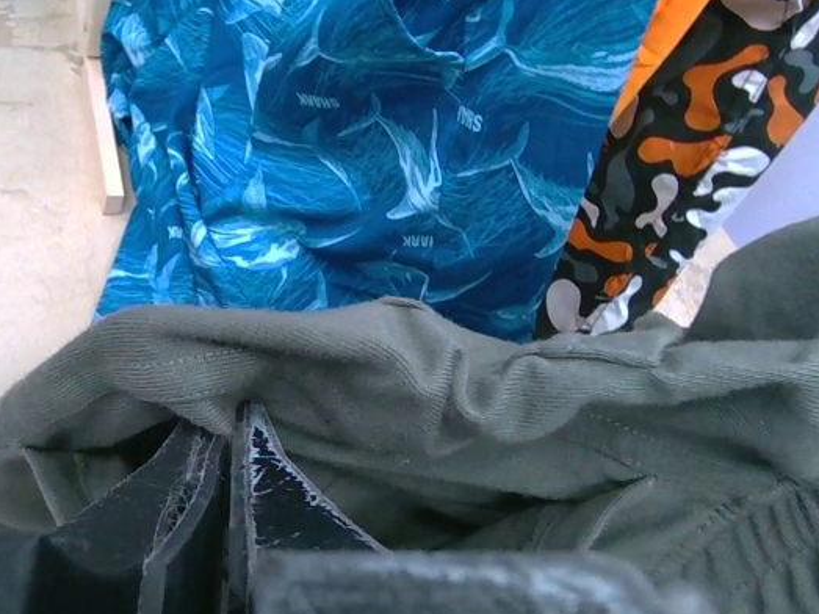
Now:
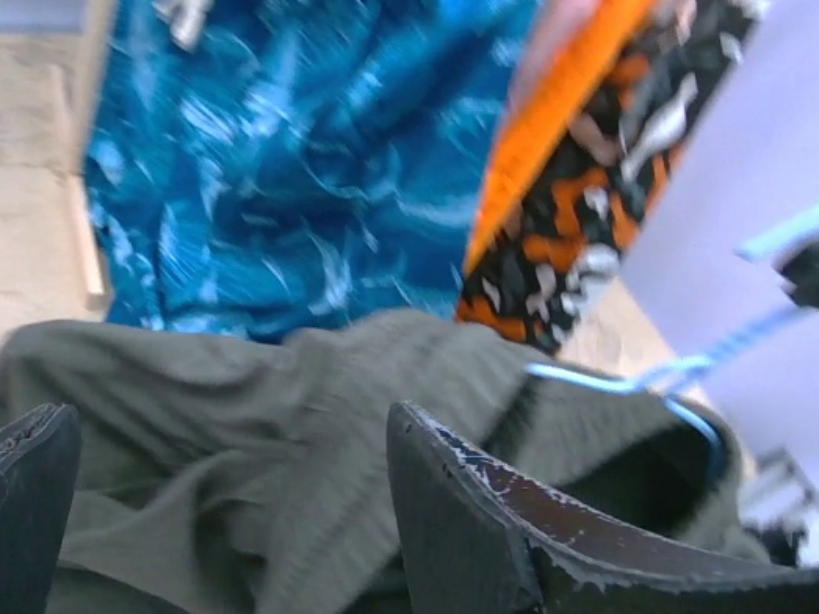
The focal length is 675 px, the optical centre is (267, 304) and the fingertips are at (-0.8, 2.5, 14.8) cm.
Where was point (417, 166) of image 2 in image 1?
[549, 7]
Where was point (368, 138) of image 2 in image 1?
out of view
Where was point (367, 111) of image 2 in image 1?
out of view
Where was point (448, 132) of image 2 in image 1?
out of view
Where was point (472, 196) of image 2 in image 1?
[631, 46]
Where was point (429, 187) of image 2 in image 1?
[567, 36]
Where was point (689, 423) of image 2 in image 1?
out of view
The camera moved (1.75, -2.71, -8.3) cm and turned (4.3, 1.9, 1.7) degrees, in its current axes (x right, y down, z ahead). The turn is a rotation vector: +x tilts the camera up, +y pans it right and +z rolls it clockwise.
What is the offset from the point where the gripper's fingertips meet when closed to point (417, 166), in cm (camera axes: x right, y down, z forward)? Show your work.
In image 1: (549, 7)
Lens distortion: small
Without the rotation = (549, 7) rotated by (-4.3, -1.9, -1.7) degrees = (507, 61)
Parallax in y = 61 - 166 = -105 px
Pixels from centre = 61 - 304 = -243 px
Depth = (focal length × move down - pixels from centre × move ahead) / parallax = (675 × (-2.71) - (-243) × (-8.3)) / (-105) = (-1829.25 - 2016.9) / (-105) = -3846.15 / (-105) = 36.6 cm
Right of the camera = (x - centre x) × depth / focal length = (417 - 267) × 36.6 / 675 = 8.1 cm
Down from the camera = (y - centre y) × depth / focal length = (166 - 304) × 36.6 / 675 = -7.5 cm
Offset = (right, down, depth) - fingertips = (8.1, -7.5, 36.6) - (-0.8, 2.5, 14.8) = (8.9, -10.0, 21.8) cm
Between the fingers? no
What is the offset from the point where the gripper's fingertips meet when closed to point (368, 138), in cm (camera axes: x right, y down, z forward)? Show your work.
In image 1: out of view, so can't triangulate
Estimated depth ≈ 36.7 cm
Right of the camera = (x - centre x) × depth / focal length = (368 - 267) × 36.7 / 675 = 5.5 cm
Down from the camera = (y - centre y) × depth / focal length = (138 - 304) × 36.7 / 675 = -9.0 cm
Offset = (right, down, depth) - fingertips = (5.5, -9.0, 36.7) - (-0.8, 2.5, 14.8) = (6.3, -11.5, 21.9) cm
Between the fingers? no
